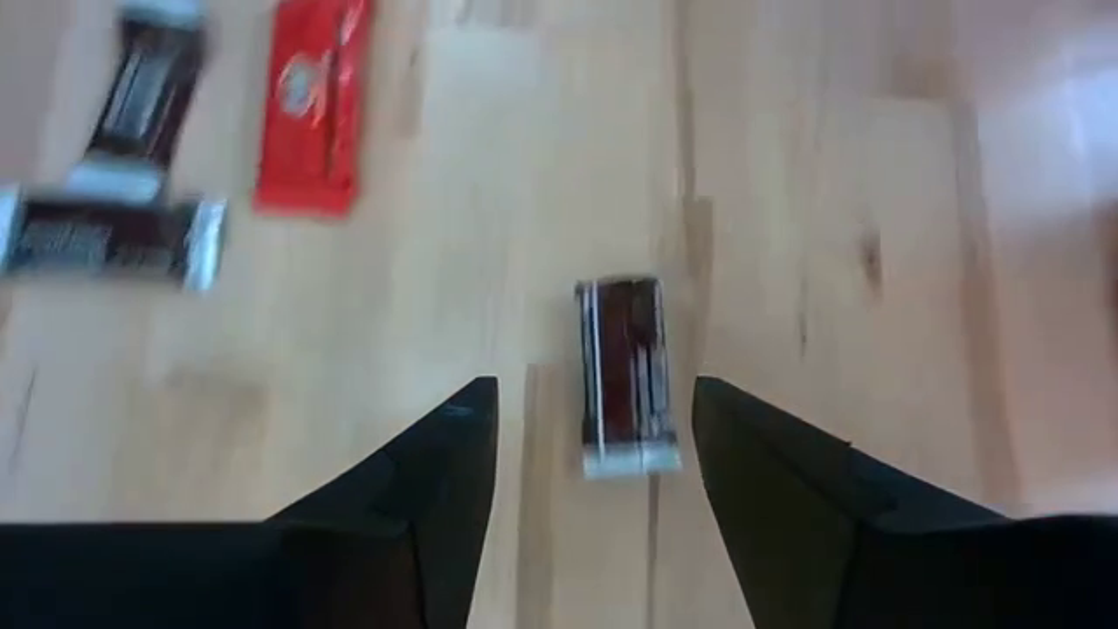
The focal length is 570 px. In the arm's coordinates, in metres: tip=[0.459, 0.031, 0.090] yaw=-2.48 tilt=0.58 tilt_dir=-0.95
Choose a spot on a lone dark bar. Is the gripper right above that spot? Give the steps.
Lone dark bar: at (628, 371)
Where the gripper would land: (581, 421)
Offset right in the picture ≈ 0.016 m
Offset up in the picture ≈ 0.017 m
Picture right, in the arm's axes = (cos(yaw), sin(yaw)) = (cos(-2.48), sin(-2.48)) = (-0.789, -0.614)
Picture up, in the arm's axes = (-sin(yaw), cos(yaw)) = (0.614, -0.789)
Move = offset right · picture right + offset up · picture up = 0.016 · (-0.789, -0.614) + 0.017 · (0.614, -0.789) = (-0.002, -0.023) m
Goal = tip + move = (0.459, 0.031) + (-0.002, -0.023) = (0.457, 0.008) m
Distance to move = √((-0.002)² + (-0.023)²) = 0.023 m
Lined up (within 0.02 m)? 0.023 ≥ 0.02, so no
